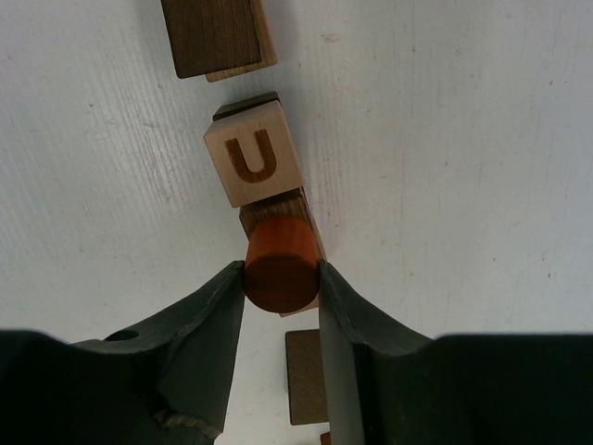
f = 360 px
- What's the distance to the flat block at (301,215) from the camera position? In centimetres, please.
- 15.9 centimetres.
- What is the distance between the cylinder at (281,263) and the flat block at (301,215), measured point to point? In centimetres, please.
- 3.5 centimetres.
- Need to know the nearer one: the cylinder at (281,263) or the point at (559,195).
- The cylinder at (281,263).
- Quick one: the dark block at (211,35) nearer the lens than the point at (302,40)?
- Yes.
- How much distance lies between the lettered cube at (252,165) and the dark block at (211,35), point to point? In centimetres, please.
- 4.5 centimetres.
